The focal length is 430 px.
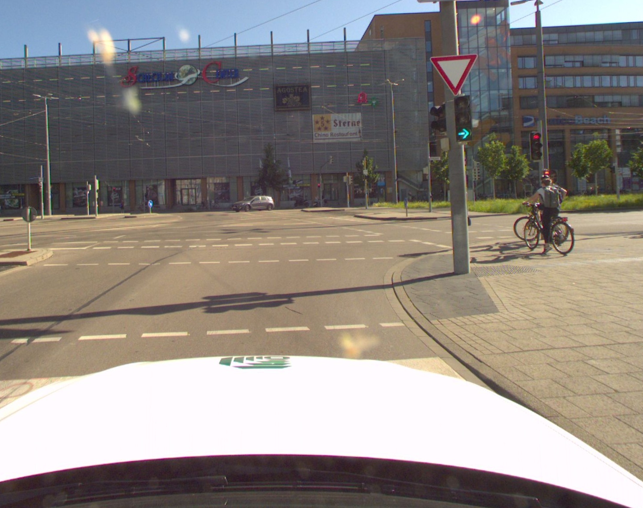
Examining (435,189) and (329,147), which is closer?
(329,147)

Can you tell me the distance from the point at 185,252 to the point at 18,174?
62.9m

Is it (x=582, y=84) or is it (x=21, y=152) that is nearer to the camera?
(x=21, y=152)

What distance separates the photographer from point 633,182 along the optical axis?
75.9 m

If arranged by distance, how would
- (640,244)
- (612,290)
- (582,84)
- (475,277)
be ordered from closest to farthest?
(612,290)
(475,277)
(640,244)
(582,84)

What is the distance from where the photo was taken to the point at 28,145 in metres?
56.3

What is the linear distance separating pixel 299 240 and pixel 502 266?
6579 mm

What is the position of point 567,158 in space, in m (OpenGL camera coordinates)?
(36.99, 15.00, -72.66)

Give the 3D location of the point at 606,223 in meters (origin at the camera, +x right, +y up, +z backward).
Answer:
(11.01, 1.37, -19.29)

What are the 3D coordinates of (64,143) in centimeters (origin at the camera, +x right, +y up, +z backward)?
(-3780, 1575, -5695)

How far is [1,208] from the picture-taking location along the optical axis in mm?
57926

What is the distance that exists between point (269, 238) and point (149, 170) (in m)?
51.3

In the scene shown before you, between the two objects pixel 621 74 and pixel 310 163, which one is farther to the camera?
pixel 621 74

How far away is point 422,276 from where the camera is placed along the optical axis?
828 cm

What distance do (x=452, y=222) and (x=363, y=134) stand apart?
144 feet

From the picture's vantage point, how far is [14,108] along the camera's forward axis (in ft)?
182

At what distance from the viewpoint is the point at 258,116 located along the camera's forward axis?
2880 inches

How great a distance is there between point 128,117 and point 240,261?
57.9 metres

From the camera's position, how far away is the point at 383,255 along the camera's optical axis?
11313 mm

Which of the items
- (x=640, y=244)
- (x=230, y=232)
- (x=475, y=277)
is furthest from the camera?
(x=230, y=232)

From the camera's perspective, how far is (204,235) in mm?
15414

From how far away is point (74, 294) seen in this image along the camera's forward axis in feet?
21.2

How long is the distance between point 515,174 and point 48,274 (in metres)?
60.1
